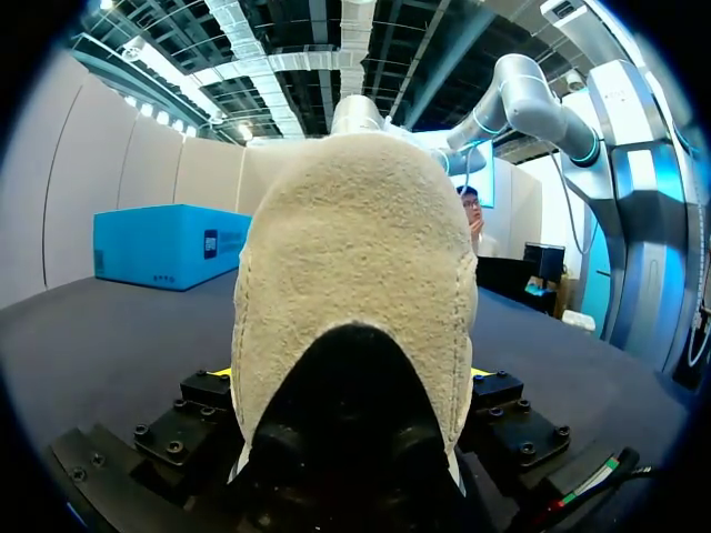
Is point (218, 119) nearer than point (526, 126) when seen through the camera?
No

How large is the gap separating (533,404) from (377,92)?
606.6cm

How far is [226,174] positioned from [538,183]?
12.388 ft

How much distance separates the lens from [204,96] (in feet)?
11.235

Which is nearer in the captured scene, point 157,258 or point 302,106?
point 157,258

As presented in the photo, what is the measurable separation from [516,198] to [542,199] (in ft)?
2.249

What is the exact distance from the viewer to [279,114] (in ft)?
13.971

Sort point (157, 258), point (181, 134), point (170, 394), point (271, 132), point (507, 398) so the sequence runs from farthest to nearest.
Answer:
point (271, 132), point (181, 134), point (157, 258), point (170, 394), point (507, 398)

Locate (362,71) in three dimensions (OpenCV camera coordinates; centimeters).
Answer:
(16.1, -356.1, 305.5)

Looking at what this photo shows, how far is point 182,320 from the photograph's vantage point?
0.689 ft

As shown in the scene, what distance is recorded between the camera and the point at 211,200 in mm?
2170

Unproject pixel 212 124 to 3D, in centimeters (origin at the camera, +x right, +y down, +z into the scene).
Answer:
(-370.3, -385.6, 445.2)

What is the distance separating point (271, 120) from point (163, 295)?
20.660 ft

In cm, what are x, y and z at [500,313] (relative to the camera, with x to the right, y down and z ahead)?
(24.7, 7.1, 33.6)

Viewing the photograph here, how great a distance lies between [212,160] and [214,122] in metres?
4.064

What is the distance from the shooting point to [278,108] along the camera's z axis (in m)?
3.994

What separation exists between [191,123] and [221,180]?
429.8 centimetres

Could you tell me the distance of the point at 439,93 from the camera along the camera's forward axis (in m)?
3.684

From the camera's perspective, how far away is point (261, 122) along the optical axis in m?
4.889

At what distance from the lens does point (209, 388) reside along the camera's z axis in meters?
0.061

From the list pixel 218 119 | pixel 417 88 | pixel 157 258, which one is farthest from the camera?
pixel 218 119

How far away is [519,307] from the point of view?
0.378m

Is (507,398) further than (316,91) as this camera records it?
No
